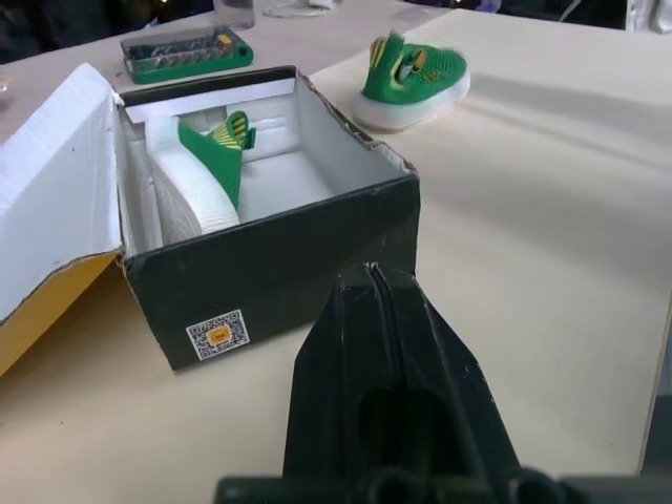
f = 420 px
<question>In three-dimensional space, how far apart are the point at (245, 19) and the point at (410, 300)?
A) 450 millimetres
B) 696 millimetres
C) 291 millimetres
D) 188 millimetres</question>
<answer>B</answer>
<question>Please report the distance between the lens and the point at (189, 297).
A) 171 millimetres
B) 285 millimetres</question>
<answer>A</answer>
<question>how far apart the point at (189, 297) and the point at (261, 335)
A) 90 millimetres
B) 183 millimetres
C) 45 millimetres</question>
<answer>C</answer>
<question>What's the as-the-crow-flies distance from the point at (168, 227) to the point at (570, 279)?
A) 221 millimetres
B) 53 millimetres
C) 449 millimetres
D) 108 millimetres</question>
<answer>A</answer>
